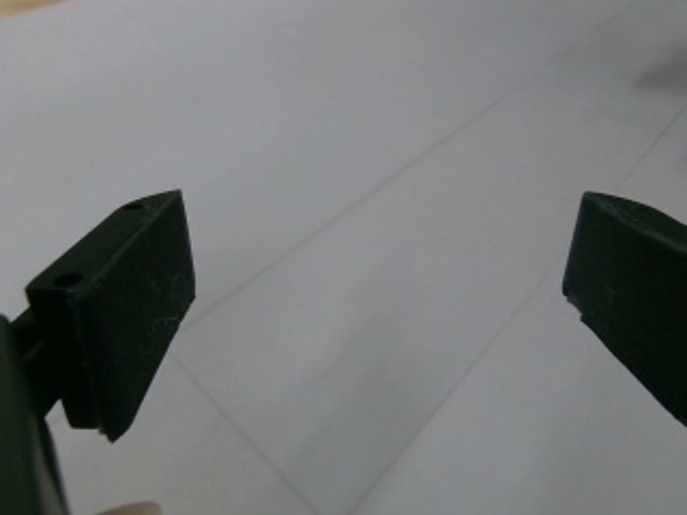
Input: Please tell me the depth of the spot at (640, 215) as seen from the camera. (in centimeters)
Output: Roughly 8.5 cm from the viewpoint.
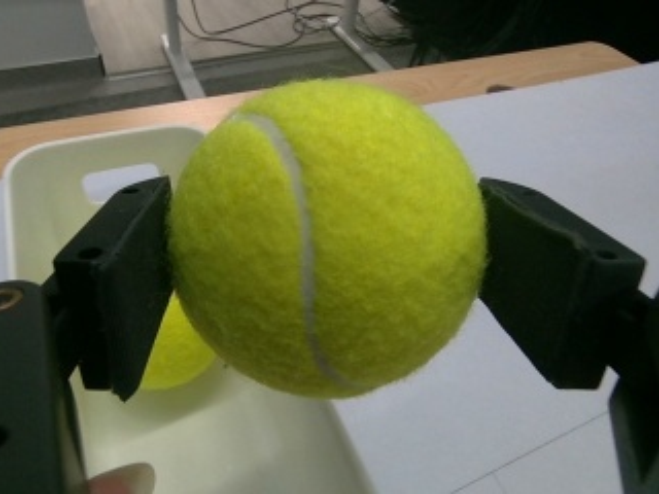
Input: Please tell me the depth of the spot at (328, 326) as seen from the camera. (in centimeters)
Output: Roughly 8.0 cm from the viewpoint.
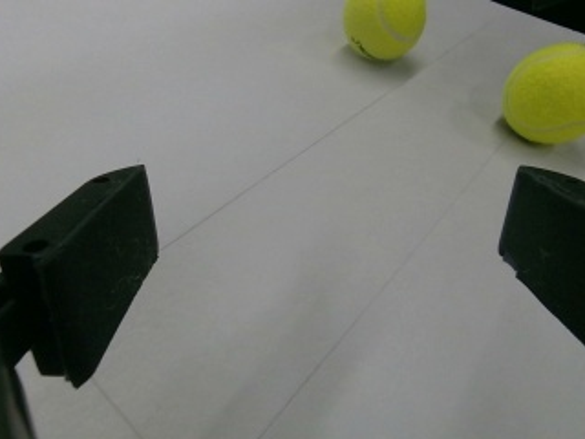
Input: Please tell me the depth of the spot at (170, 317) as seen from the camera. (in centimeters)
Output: Roughly 16.9 cm from the viewpoint.
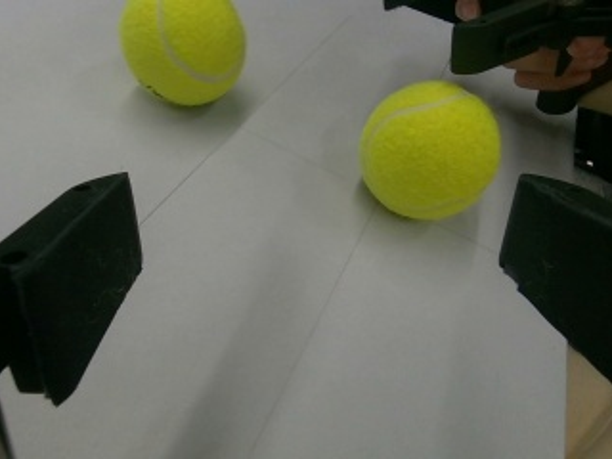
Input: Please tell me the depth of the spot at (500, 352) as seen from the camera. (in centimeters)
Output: Roughly 18.6 cm from the viewpoint.
